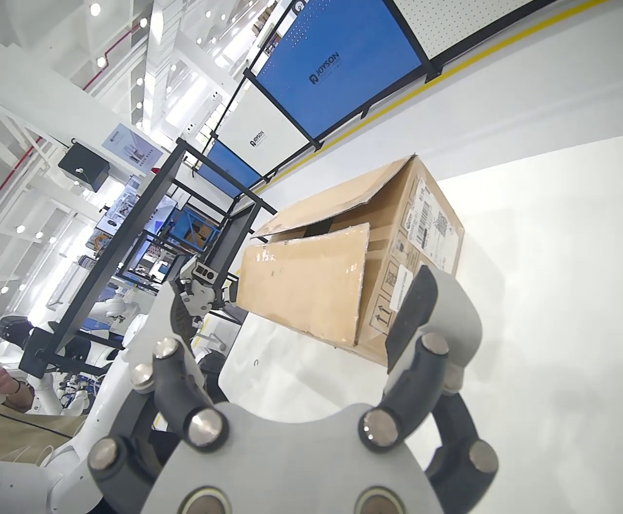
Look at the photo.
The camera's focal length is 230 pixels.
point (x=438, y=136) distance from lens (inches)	57.6
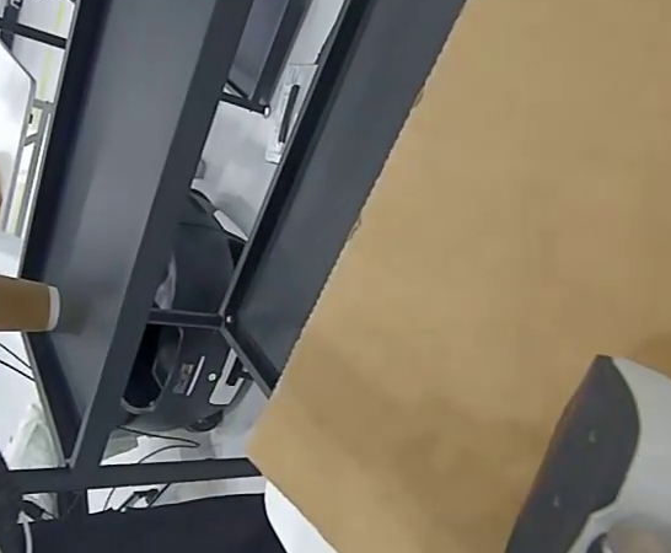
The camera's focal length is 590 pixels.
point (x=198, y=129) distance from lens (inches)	17.8
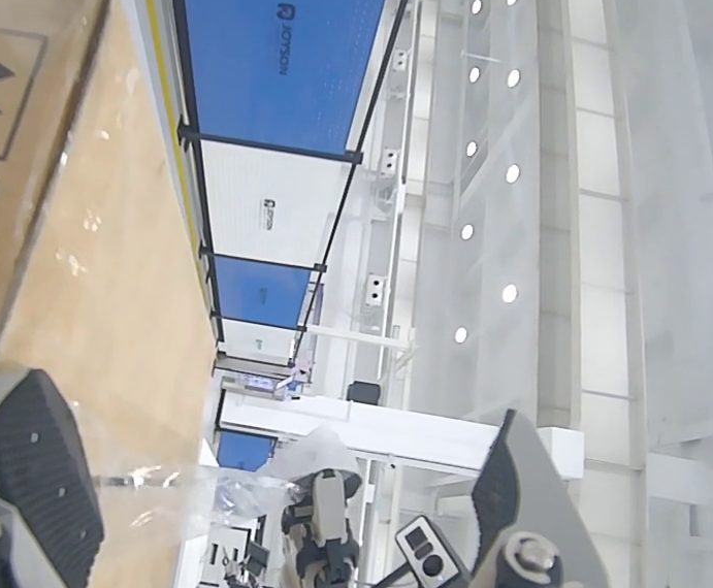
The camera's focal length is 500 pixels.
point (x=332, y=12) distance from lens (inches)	97.6
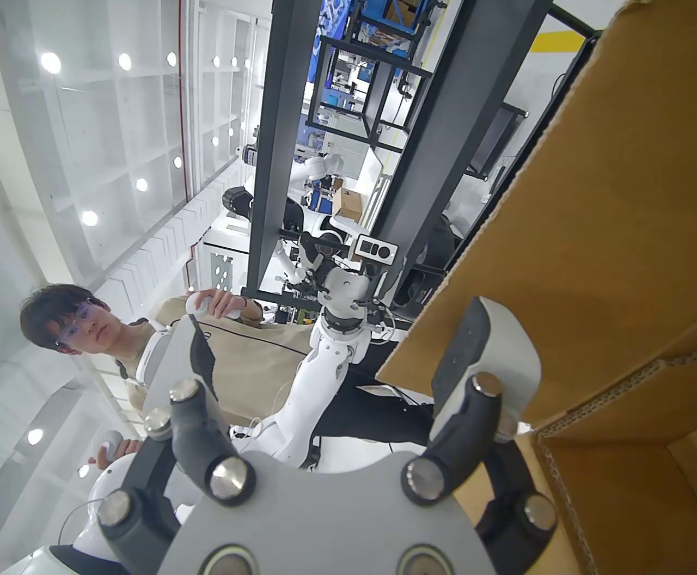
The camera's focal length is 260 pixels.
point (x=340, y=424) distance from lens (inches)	31.8
